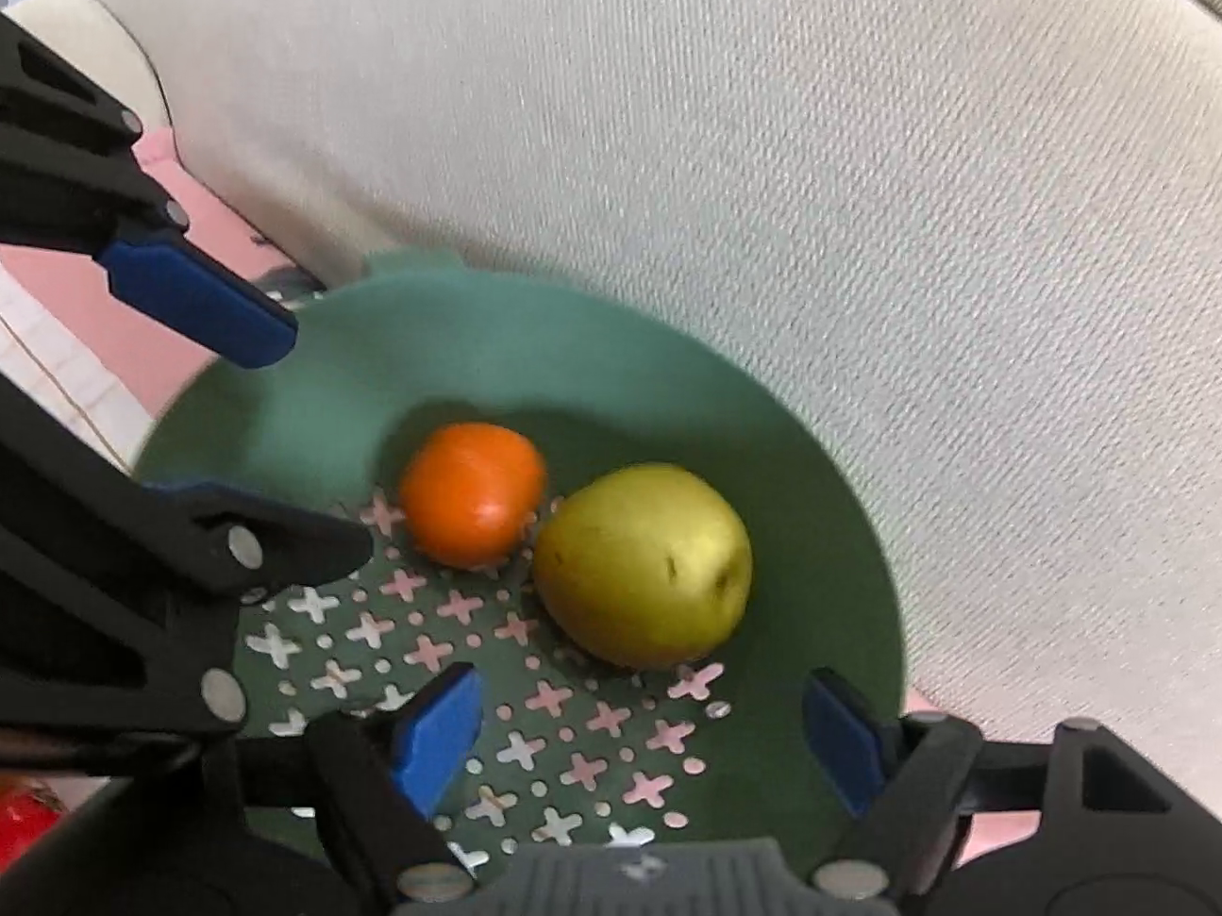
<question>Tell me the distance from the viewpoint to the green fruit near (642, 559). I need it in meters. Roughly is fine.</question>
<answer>roughly 0.17 m</answer>
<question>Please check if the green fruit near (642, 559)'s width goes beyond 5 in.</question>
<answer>nope</answer>
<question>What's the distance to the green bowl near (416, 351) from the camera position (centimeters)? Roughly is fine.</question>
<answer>roughly 19 cm</answer>
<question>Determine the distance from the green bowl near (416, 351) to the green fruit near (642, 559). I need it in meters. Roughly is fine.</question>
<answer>roughly 0.09 m</answer>
